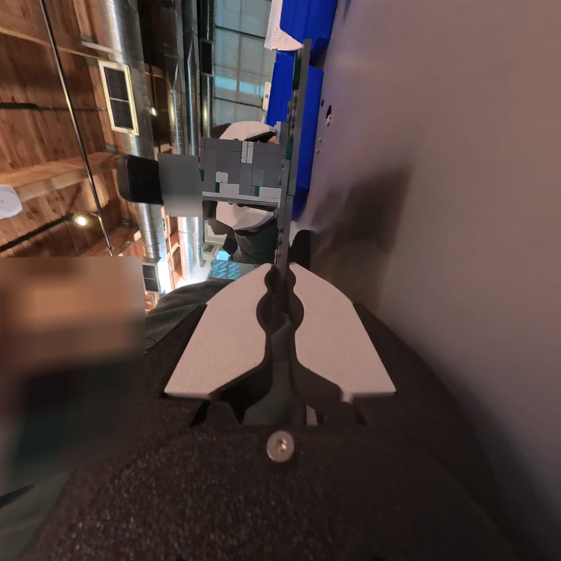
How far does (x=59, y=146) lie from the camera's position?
2.899 metres

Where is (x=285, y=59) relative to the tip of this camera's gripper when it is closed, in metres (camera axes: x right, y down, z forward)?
(0.011, -0.436, 0.329)

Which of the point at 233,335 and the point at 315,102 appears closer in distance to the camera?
the point at 233,335

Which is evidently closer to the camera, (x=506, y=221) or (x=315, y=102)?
(x=506, y=221)

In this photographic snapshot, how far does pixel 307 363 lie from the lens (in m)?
0.071

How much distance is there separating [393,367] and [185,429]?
5.9 cm

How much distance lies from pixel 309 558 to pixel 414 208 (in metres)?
0.142

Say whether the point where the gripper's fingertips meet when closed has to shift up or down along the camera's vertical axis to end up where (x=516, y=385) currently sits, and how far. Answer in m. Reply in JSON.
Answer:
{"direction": "down", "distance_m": 0.039}

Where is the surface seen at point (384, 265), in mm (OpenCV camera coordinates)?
(67, -10, 152)

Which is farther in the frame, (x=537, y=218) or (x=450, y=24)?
(x=450, y=24)

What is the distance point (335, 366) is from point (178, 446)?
0.145 feet

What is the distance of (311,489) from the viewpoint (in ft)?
0.143

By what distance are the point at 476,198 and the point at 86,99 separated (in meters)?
4.715

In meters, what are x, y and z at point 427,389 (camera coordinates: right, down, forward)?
(0.040, 0.030, 0.064)

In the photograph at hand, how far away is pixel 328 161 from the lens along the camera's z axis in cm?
34.7

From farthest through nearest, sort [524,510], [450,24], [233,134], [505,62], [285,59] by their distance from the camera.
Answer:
[285,59]
[233,134]
[450,24]
[505,62]
[524,510]

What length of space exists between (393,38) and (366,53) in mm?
77

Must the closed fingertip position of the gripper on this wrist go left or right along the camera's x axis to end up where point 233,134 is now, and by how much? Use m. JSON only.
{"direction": "left", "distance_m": 0.040}

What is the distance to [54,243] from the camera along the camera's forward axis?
307.8 cm

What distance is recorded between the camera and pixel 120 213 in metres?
4.227

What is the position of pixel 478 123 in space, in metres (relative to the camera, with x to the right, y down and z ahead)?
(0.081, -0.064, 0.096)

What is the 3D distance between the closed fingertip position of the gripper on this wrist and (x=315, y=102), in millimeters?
499

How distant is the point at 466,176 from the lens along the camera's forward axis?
0.098 metres

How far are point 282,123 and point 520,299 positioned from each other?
17.9cm

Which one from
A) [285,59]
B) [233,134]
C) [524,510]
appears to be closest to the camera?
[524,510]

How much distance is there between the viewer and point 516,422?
0.068 m

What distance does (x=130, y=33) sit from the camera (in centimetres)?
268.7
